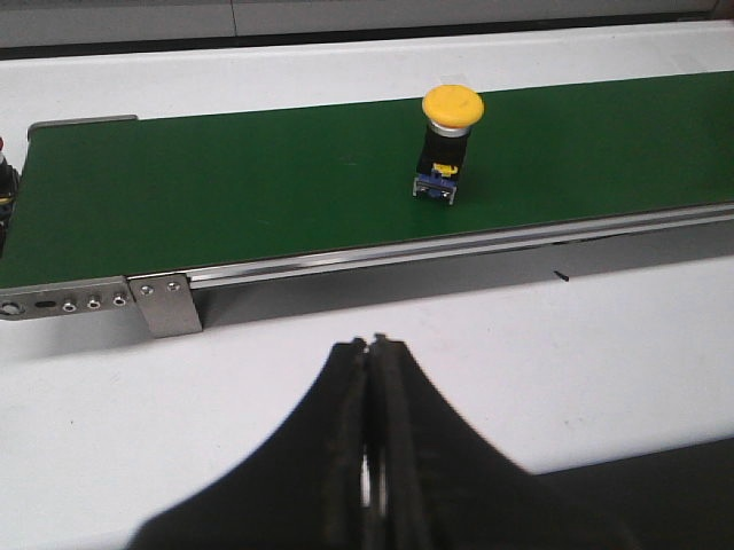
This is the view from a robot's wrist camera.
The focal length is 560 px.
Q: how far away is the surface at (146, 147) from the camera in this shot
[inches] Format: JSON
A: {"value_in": 16.4}
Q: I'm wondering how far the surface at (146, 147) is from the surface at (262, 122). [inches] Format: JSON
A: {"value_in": 3.4}
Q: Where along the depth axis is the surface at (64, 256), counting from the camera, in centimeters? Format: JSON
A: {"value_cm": 35.0}
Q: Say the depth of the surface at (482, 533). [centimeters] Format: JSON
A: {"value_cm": 5.8}
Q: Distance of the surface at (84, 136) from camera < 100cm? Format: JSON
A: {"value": true}
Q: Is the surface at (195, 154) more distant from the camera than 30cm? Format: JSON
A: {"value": true}
